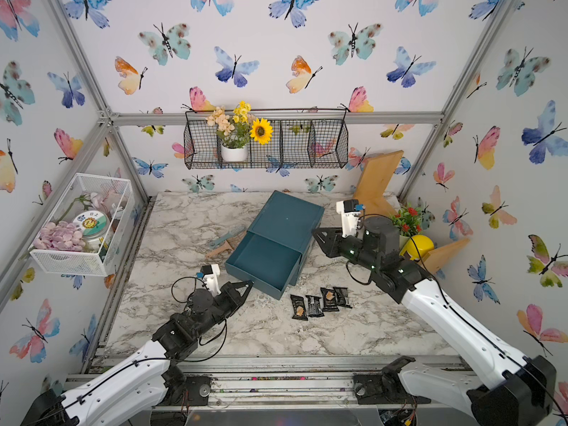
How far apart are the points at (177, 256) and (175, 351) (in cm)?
51.1
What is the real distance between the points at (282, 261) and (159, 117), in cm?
66.0
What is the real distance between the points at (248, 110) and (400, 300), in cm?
62.5
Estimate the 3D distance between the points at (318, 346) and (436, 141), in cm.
85.4
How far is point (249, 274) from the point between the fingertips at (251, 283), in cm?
4.1
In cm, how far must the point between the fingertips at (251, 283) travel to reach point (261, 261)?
7.5
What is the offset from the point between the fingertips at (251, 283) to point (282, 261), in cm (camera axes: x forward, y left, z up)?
3.3, -8.9, 5.9
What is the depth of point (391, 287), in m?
0.535
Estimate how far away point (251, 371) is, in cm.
80.6
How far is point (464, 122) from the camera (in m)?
0.897
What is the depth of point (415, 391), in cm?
61.0
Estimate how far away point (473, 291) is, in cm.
84.9
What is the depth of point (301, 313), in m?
0.878
